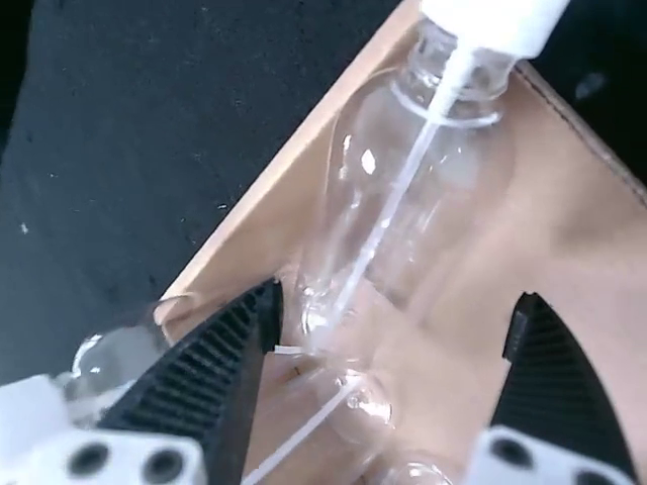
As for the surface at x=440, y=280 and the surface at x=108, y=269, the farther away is the surface at x=108, y=269.
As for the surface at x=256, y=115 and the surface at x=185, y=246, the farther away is the surface at x=185, y=246.
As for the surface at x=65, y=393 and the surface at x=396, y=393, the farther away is the surface at x=396, y=393.
